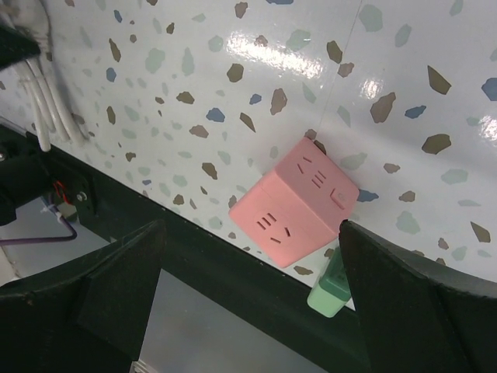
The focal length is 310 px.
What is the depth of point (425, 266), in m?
0.09
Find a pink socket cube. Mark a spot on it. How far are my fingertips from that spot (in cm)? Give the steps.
Where the fingertips would meet: at (251, 228), depth ≈ 14.9 cm
Pink socket cube: at (292, 213), depth ≈ 19.2 cm
Ahead = object depth - fingertip depth = 19.2 - 14.9 = 4.3 cm
Right of the fingertips ≈ 2.5 cm
Down from the fingertips ≈ -0.4 cm
Total distance = √(ahead² + right² + down²) = √(4.3² + 2.5² + (-0.4)²) = 5.0 cm
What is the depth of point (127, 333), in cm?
10.6
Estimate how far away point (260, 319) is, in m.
0.37
